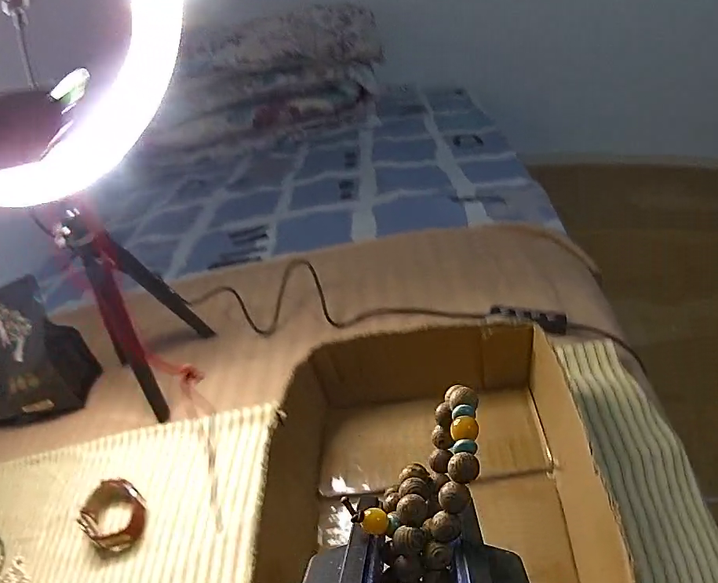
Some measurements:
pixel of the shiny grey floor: Not in view
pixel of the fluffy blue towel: Fluffy blue towel not visible
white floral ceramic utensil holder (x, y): No white floral ceramic utensil holder in this image
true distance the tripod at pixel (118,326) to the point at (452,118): 94 cm
